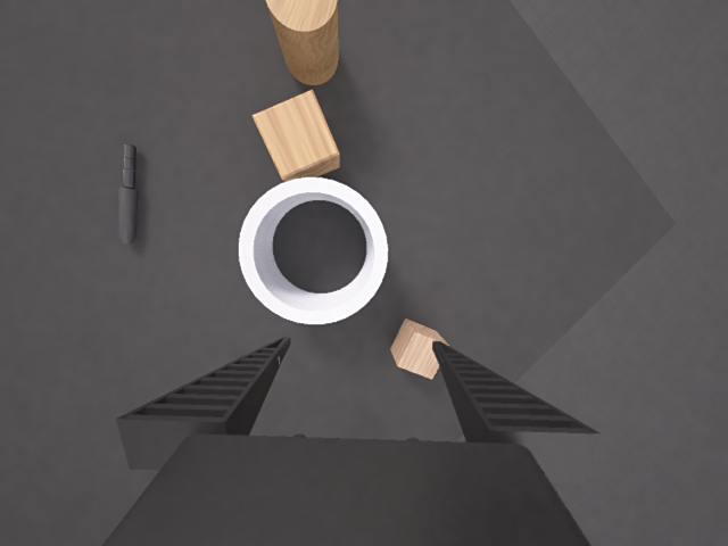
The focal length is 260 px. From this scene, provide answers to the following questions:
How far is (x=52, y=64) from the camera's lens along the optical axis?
0.177 meters

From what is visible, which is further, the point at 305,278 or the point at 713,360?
the point at 713,360

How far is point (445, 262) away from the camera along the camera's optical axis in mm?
226

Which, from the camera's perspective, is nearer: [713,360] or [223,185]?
[223,185]

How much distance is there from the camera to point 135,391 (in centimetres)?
22.0

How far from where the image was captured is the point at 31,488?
0.743 feet

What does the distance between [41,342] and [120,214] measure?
127 mm

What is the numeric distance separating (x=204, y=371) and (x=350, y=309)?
5.78 inches

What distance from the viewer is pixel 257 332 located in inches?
8.71

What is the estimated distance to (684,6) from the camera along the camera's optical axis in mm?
928

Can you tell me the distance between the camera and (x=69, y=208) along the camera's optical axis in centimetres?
19.3

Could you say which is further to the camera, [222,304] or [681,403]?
[681,403]

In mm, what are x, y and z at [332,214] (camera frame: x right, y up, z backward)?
(-25, 47, -210)

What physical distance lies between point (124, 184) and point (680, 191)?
168.6 centimetres

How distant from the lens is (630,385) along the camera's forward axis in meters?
1.187

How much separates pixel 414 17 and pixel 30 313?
1.195 ft

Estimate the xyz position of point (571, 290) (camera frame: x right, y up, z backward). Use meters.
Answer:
(0.190, -0.016, -0.241)

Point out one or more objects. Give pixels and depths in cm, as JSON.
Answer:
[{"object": "block", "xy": [416, 348], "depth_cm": 20.3}, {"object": "plug", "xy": [127, 198], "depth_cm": 18.6}, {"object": "cylinder", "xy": [307, 36], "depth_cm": 14.4}, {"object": "cube", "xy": [298, 138], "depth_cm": 16.2}]
